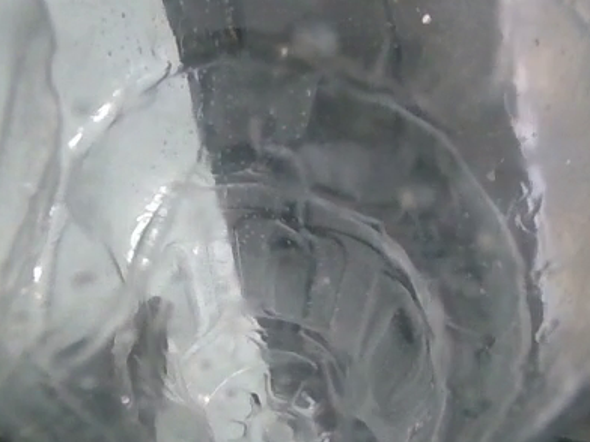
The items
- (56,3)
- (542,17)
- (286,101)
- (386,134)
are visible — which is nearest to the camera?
(56,3)

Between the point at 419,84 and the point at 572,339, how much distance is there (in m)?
0.16

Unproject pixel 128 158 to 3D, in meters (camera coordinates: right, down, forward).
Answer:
(-0.062, -0.023, 0.218)

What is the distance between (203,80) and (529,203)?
0.594 feet

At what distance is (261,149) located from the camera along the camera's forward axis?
0.24m

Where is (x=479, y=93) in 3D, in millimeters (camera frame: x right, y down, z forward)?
(92, -63, 294)

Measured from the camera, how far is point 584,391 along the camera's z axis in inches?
12.33

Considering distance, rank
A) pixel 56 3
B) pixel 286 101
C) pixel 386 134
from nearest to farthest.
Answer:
1. pixel 56 3
2. pixel 286 101
3. pixel 386 134

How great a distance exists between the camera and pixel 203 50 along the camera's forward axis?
0.23m

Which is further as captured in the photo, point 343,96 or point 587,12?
point 587,12

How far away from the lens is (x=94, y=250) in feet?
0.69

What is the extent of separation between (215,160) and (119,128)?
0.04 meters

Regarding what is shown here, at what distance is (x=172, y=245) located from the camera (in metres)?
0.22

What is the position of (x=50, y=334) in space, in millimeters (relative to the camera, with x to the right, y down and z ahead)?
(-86, 40, 204)

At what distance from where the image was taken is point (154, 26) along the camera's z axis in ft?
0.73

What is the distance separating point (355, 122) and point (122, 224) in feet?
0.36

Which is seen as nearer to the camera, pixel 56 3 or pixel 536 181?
pixel 56 3

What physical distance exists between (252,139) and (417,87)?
0.299 feet

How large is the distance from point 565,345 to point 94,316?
9.27 inches

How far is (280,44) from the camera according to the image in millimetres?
244

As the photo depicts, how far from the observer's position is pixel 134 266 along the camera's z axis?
21.6cm

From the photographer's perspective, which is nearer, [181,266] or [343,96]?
[181,266]

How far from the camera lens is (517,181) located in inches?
12.04
